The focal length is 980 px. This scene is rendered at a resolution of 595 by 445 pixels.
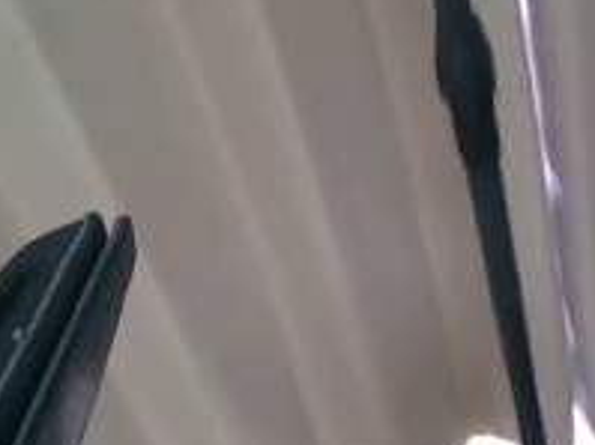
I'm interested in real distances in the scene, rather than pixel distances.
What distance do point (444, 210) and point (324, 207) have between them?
0.366 feet

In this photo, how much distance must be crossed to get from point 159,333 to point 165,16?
1.007 feet

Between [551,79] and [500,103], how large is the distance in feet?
0.146

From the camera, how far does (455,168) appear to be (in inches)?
32.94

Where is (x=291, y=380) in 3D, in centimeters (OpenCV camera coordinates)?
(-0.4, 15.6, 95.9)

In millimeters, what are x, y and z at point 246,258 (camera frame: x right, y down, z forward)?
(-42, 31, 856)

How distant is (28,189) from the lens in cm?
78.1

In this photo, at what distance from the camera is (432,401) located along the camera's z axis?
39.97 inches

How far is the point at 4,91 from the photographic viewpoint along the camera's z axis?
728mm

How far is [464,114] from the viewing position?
0.448 metres

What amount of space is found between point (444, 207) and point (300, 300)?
0.511 feet

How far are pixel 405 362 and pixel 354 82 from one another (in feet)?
1.081

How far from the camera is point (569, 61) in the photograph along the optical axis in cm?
76.1

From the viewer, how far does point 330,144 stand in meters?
0.796

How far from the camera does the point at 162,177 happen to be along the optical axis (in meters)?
0.797

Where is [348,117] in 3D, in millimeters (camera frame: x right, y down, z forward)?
(43, -83, 784)

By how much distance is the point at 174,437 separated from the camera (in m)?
0.983
